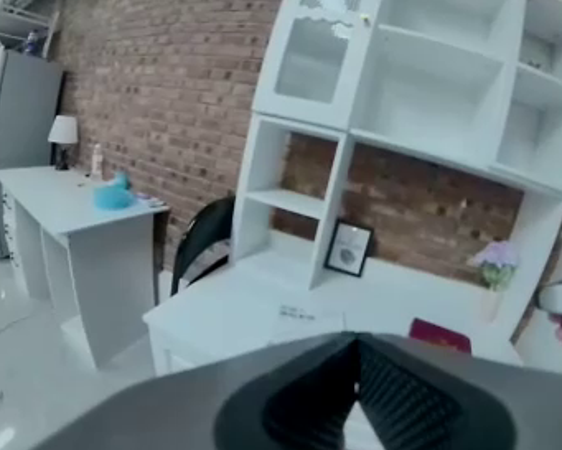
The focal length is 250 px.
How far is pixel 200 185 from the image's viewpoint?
49.26 inches

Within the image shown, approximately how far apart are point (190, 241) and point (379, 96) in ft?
2.599

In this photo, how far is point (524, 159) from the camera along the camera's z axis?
607mm

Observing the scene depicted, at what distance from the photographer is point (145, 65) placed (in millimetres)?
1253

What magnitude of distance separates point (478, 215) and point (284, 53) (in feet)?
3.053

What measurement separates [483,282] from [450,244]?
249mm

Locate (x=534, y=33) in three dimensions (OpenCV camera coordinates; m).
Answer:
(0.889, -0.736, 0.454)

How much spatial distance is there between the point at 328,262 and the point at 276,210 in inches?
13.12

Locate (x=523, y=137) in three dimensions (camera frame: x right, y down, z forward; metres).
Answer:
(0.863, -0.325, 0.595)

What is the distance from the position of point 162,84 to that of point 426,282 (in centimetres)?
160.4

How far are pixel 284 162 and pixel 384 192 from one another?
0.441 meters

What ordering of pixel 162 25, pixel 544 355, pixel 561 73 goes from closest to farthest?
pixel 561 73
pixel 544 355
pixel 162 25

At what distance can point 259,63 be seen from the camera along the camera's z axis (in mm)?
1004

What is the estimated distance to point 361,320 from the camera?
66.8cm

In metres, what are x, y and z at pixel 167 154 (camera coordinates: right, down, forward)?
(-0.610, -0.361, 1.295)

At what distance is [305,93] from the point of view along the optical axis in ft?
2.159

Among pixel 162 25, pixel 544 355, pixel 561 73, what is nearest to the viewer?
pixel 561 73

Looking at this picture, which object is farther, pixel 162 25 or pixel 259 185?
pixel 162 25

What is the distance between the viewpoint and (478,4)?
1.653 feet

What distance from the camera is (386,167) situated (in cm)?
89.3

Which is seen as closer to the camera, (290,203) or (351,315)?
(351,315)

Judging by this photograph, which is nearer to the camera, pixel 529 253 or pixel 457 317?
pixel 529 253

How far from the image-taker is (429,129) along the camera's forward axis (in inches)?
29.33
